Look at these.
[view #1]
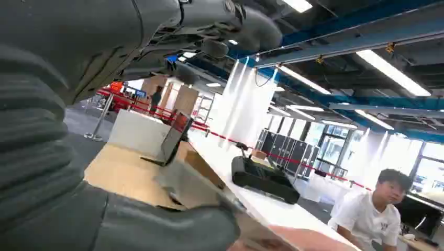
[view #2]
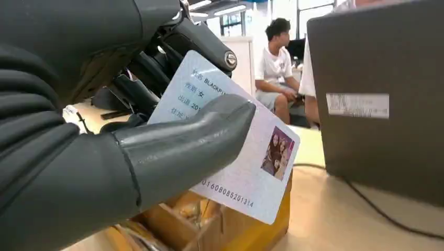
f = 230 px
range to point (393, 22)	23.0 cm
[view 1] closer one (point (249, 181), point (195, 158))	Point (249, 181)
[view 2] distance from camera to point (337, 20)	26.0 cm
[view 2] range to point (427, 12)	21.1 cm
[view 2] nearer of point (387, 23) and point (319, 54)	Point (387, 23)
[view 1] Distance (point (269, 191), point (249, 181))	5.8 cm
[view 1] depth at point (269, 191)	58.1 cm
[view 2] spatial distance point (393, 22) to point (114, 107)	106.0 cm
